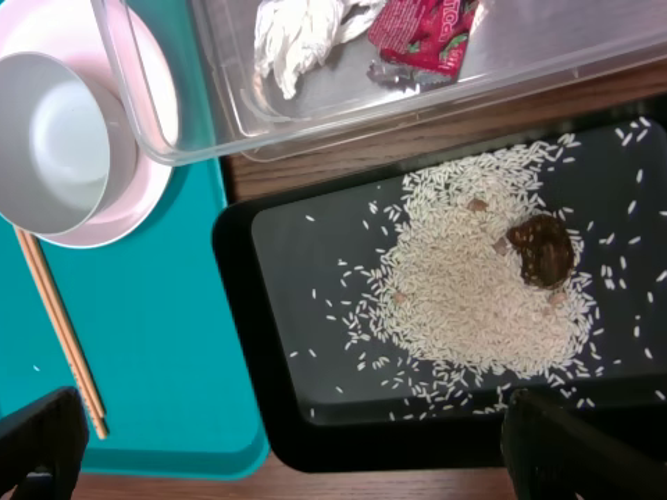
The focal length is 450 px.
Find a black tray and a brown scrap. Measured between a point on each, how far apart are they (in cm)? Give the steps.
Black tray: pixel (285, 403), depth ≈ 33.1 cm
Brown scrap: pixel (542, 249), depth ≈ 24.4 cm
Gap in the image plane ≈ 18.1 cm
Depth gap = 33.1 − 24.4 = 8.7 cm
Total distance = √(gap in the image plane² + depth gap²) = √(18.1² + 8.7²) = 20.1 cm
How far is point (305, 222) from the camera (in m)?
0.306
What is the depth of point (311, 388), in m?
0.331
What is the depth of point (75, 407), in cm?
9.2
